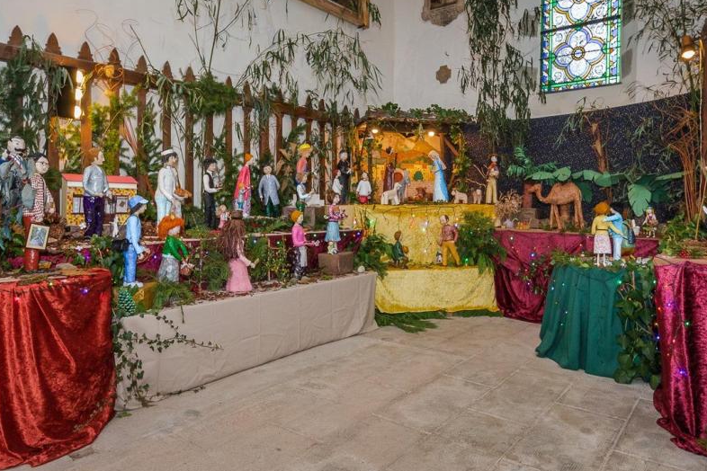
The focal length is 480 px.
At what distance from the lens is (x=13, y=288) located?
2.77m

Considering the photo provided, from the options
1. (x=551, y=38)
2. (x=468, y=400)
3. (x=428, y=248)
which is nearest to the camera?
(x=468, y=400)

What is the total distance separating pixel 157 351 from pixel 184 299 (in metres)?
0.44

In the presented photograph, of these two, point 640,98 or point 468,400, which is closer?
point 468,400

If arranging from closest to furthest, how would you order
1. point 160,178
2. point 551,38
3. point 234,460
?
point 234,460 < point 160,178 < point 551,38

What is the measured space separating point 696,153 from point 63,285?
6519 millimetres

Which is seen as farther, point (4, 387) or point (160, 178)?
point (160, 178)

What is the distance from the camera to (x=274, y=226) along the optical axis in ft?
17.4

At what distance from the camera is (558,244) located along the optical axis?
5505mm

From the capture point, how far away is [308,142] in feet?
22.5

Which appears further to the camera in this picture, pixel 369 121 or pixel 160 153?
pixel 369 121

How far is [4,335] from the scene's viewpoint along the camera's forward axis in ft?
9.13

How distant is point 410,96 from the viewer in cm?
884

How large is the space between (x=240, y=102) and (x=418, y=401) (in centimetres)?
440

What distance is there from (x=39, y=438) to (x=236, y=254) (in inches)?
75.6

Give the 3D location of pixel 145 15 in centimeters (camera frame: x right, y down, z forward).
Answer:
(-229, -245, 548)

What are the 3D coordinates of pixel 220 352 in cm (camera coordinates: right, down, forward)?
(-106, 96, 396)

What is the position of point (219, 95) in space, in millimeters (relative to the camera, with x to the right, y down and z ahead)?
(-1573, -1679, 5834)

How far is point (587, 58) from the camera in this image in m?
7.06

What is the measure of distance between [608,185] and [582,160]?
2.24ft

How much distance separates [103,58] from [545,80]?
6154 millimetres

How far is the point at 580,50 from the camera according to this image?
711cm

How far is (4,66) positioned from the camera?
14.5ft
